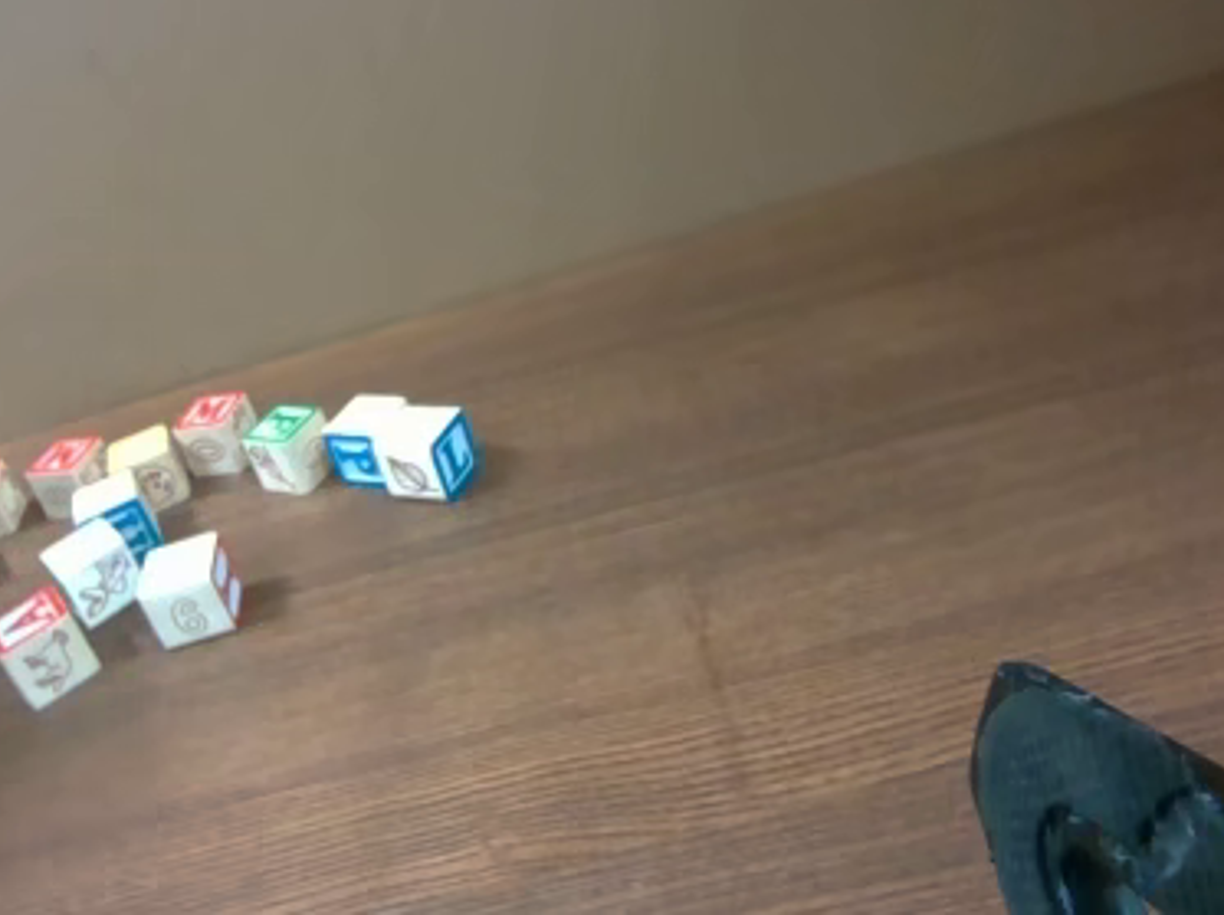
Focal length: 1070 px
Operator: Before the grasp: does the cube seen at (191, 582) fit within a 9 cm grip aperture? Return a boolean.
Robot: True
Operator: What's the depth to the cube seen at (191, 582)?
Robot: 40.8 cm
